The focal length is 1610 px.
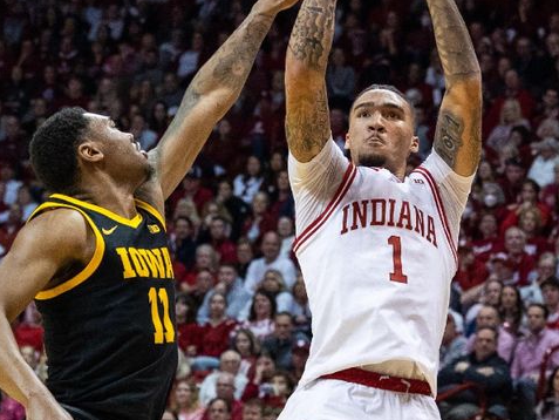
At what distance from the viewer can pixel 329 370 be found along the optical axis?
5805 millimetres

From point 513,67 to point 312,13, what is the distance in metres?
12.6

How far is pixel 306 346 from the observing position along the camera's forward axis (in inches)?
567

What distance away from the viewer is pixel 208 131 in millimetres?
6221

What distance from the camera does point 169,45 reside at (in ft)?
71.2

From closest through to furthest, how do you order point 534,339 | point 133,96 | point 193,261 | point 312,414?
point 312,414
point 534,339
point 193,261
point 133,96

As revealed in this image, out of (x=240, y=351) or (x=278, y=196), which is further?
(x=278, y=196)

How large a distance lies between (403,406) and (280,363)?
873 cm

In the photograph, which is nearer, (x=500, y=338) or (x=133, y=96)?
(x=500, y=338)

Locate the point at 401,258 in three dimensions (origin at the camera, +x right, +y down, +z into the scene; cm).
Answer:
(45, 18, 595)

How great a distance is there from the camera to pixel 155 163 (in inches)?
238

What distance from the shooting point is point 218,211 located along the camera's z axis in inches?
693

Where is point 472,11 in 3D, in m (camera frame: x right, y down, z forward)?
(2.35, -2.42, 19.65)

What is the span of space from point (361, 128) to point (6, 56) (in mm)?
17275

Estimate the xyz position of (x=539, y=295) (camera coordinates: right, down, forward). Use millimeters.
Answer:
(2310, 755, 14331)

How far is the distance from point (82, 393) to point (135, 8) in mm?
18297

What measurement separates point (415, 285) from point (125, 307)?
3.81 ft

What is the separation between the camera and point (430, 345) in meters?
5.90

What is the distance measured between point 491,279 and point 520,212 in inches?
48.0

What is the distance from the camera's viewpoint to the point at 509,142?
1686 centimetres

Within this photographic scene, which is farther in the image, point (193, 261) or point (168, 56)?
point (168, 56)

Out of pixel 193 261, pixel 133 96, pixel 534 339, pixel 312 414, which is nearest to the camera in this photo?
pixel 312 414

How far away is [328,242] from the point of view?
6026 millimetres
